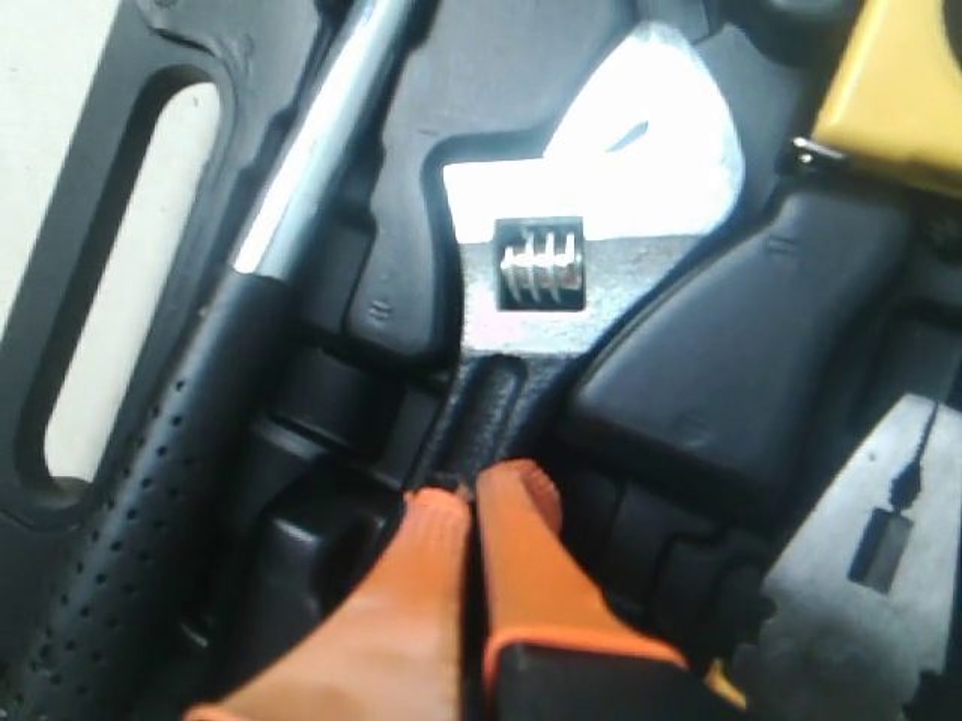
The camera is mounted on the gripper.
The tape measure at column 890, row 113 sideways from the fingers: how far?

That's 61 millimetres right.

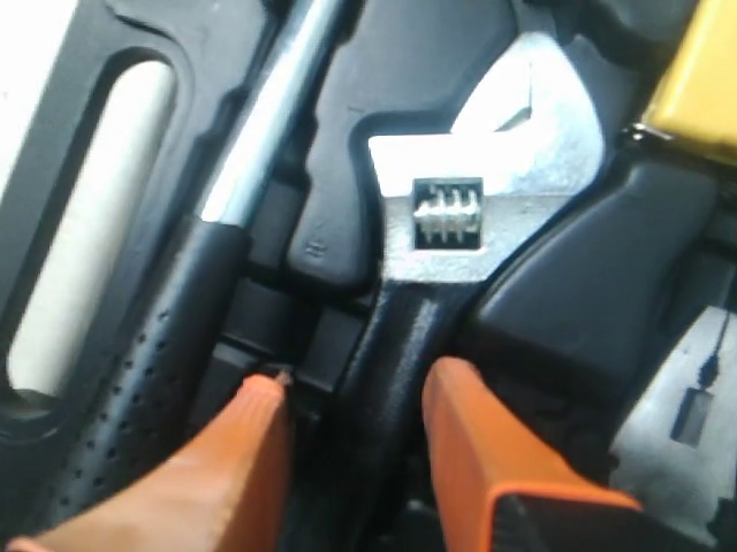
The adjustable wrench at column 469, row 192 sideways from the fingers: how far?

That's 23 millimetres right.

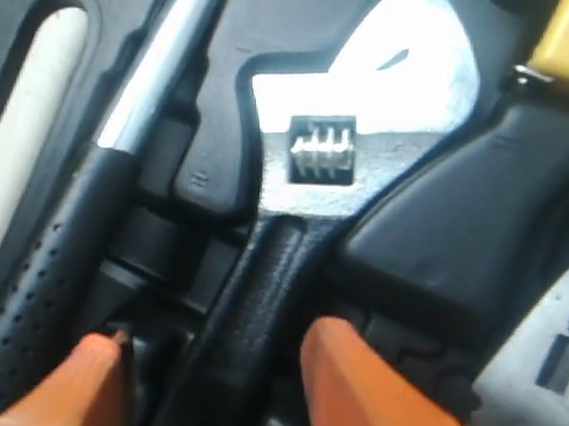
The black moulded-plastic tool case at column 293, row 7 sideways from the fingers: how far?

That's 18 millimetres right.

